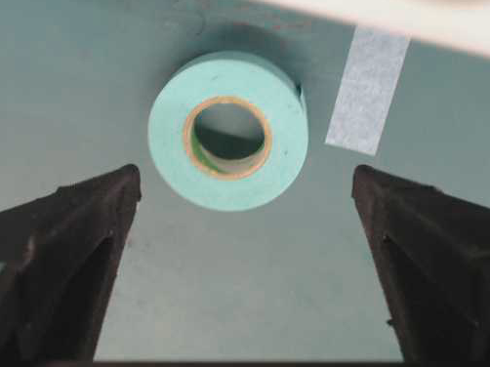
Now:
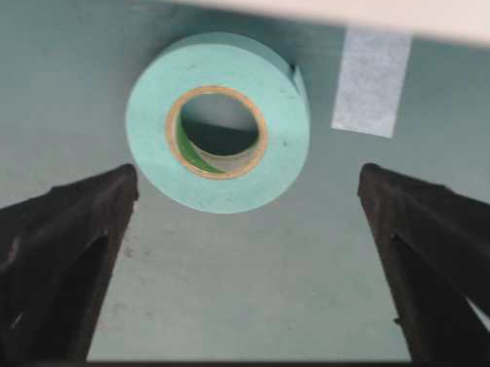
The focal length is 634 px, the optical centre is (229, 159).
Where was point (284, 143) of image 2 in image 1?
[285, 152]
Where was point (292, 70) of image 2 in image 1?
[298, 89]
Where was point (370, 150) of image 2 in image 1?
[356, 165]
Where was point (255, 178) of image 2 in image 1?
[257, 180]
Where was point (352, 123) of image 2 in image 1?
[343, 140]
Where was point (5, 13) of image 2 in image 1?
[49, 18]
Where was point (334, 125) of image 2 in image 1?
[327, 141]
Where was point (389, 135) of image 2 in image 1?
[373, 152]
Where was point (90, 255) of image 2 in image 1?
on the gripper
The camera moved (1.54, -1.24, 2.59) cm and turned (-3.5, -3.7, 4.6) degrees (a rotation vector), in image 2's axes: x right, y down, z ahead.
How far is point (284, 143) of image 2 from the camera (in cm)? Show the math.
Same point in image 1: (285, 152)
Lens distortion: small
Without the rotation = (285, 152) rotated by (3.5, 3.7, -4.6) degrees = (324, 107)
Shift in x = 324 − 284 = 40 px
Pixels from centre = 324 − 229 = 95 px
Depth = (focal length × move right − pixels from centre × move ahead) / shift = (634 × 1.54 − 95 × 2.59) / 40 = (976.36 − 246.05) / 40 = 730.31 / 40 = 18.3 cm
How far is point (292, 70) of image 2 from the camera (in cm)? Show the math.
Same point in image 1: (298, 89)
Lens distortion: small
Without the rotation = (298, 89) rotated by (3.5, 3.7, -4.6) degrees = (333, 42)
Shift in x = 333 − 292 = 41 px
Pixels from centre = 333 − 229 = 104 px
Depth = (focal length × move right − pixels from centre × move ahead) / shift = (634 × 1.54 − 104 × 2.59) / 41 = (976.36 − 269.36) / 41 = 707 / 41 = 17.2 cm
